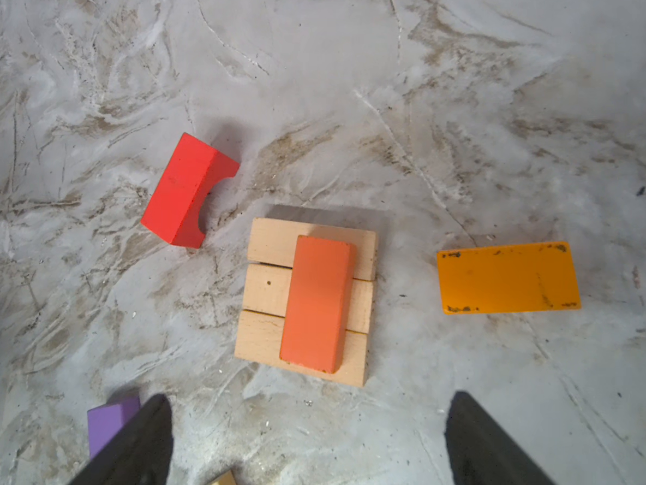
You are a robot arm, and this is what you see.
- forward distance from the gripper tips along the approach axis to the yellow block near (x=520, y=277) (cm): 7.5
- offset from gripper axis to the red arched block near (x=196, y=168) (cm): 6.6 to the left, then 0.5 up
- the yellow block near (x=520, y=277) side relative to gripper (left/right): right
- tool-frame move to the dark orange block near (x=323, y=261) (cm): 0.9 to the right, then 2.2 down, then 9.4 forward
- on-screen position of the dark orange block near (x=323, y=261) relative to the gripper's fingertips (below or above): above
